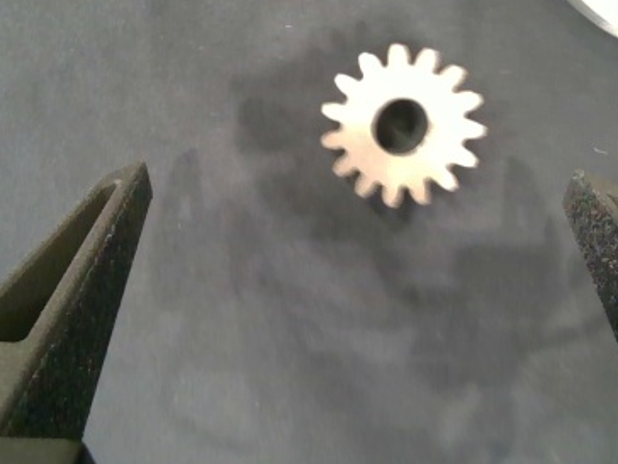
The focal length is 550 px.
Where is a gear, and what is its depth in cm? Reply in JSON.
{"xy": [401, 135], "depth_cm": 15.4}
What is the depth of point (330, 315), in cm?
18.3
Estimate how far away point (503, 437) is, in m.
0.194
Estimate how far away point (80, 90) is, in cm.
16.4
